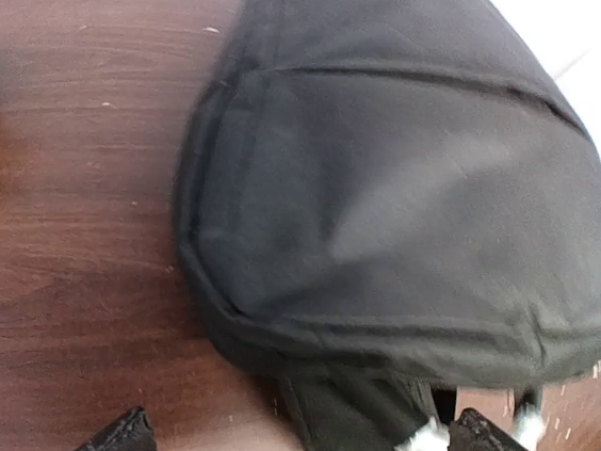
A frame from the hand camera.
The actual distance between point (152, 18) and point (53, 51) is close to 10 centimetres.
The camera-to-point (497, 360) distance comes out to 12 centimetres.
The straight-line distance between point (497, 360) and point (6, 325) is 25 centimetres.
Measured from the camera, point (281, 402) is 20 centimetres away.
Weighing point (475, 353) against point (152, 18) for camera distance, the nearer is point (475, 353).
